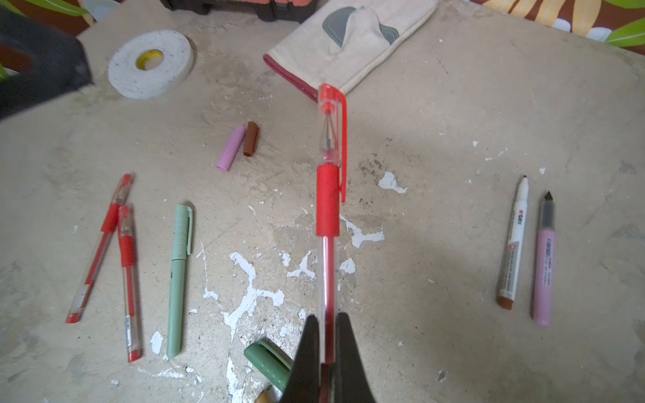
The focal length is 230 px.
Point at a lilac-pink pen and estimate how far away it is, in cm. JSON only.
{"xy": [545, 251], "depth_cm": 20.8}
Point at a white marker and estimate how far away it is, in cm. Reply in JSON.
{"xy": [516, 237], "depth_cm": 21.4}
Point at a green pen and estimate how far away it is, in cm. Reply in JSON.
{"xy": [182, 238], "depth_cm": 23.4}
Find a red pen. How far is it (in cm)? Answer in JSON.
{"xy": [79, 301], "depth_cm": 22.4}
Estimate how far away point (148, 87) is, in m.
0.314
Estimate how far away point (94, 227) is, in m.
0.255
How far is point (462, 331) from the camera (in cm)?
19.8
